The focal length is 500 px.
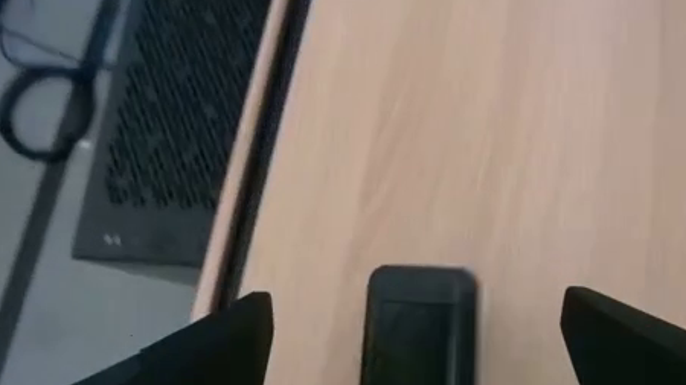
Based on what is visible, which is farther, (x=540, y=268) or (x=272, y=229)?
(x=272, y=229)

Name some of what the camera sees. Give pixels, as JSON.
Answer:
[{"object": "black square tin", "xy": [421, 373]}]

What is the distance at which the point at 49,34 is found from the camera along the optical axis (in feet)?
4.98

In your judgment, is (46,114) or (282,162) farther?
(46,114)

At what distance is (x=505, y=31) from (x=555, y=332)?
14.3 centimetres

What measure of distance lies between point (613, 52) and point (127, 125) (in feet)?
1.88

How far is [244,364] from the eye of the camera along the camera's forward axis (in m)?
0.09

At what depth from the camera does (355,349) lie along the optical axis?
0.689ft

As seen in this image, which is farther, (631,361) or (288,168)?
(288,168)

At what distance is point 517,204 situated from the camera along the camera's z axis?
0.21 meters

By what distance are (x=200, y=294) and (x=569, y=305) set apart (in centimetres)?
32.8

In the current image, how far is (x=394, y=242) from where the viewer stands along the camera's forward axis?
0.22 m

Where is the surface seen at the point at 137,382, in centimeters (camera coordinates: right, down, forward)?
(-2.7, 2.5, 6.5)

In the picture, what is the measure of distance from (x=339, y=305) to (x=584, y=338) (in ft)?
0.44

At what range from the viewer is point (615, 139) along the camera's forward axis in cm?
21.0

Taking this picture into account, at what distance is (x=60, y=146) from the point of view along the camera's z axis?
1392 millimetres

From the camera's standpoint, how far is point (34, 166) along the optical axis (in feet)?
4.57

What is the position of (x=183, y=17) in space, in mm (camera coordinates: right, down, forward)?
(-204, -225, 669)
